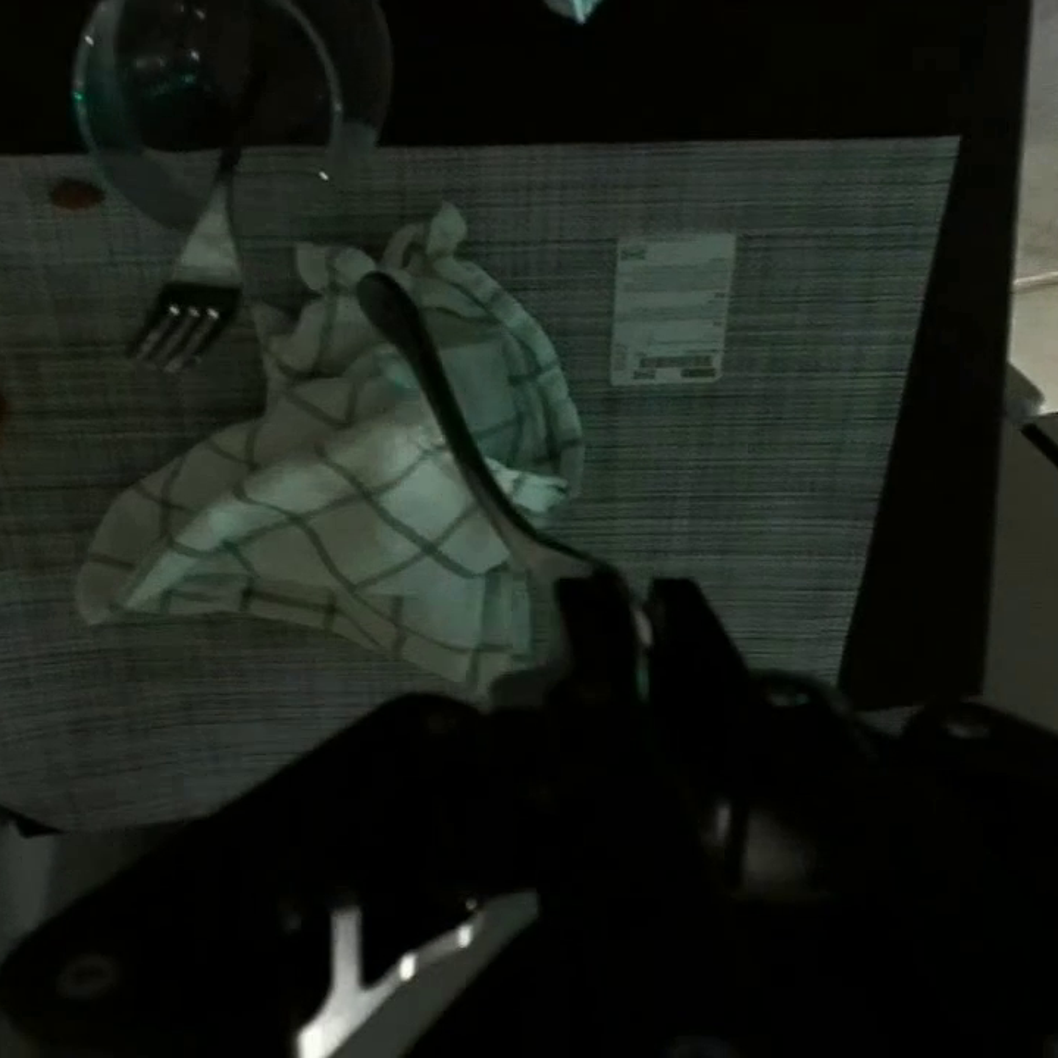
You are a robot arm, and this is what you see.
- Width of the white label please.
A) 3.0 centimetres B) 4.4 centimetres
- B)
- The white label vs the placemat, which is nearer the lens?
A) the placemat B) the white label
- B)
